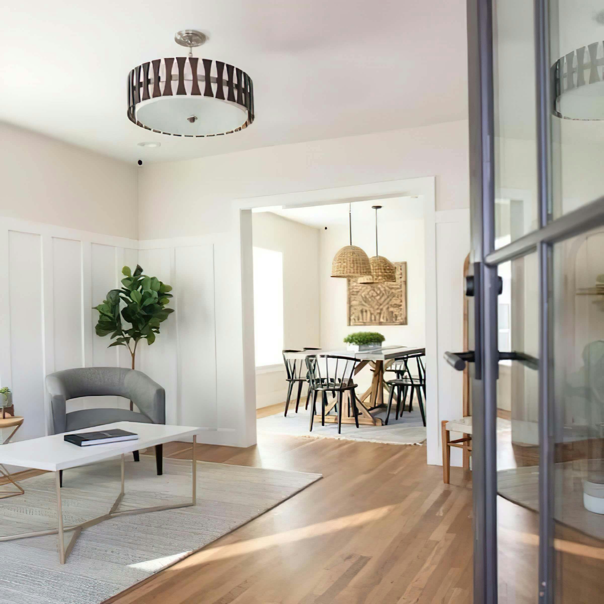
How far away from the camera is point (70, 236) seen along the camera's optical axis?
17.3ft

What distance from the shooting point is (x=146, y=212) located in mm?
6098

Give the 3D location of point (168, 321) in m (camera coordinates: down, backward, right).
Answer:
(0.19, -5.91, -1.31)

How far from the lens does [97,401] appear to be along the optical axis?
548 centimetres

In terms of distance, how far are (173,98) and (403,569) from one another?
2510mm

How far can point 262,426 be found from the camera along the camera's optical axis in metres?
6.60

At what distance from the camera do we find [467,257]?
4641 millimetres

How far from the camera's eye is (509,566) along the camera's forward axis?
0.95 meters

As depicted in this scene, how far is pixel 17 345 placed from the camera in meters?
4.75

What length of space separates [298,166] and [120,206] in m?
1.86

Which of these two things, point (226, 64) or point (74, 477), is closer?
point (226, 64)

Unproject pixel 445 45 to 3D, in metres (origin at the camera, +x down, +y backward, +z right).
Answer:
(-1.47, -3.44, 0.82)

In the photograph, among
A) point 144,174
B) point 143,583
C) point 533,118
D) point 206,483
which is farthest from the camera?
point 144,174

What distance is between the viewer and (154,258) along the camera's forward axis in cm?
602

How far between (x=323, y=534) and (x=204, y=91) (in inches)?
93.9

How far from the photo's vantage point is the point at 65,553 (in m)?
2.90

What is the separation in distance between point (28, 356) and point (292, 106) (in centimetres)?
288

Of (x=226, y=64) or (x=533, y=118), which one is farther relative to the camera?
(x=226, y=64)

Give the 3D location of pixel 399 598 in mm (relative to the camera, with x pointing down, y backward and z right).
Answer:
(1206, -2445, 397)

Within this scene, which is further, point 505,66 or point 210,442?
point 210,442

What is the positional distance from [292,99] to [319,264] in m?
5.56

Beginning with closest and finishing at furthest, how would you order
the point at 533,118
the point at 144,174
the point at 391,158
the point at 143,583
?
1. the point at 533,118
2. the point at 143,583
3. the point at 391,158
4. the point at 144,174

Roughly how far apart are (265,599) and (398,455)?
2.81m
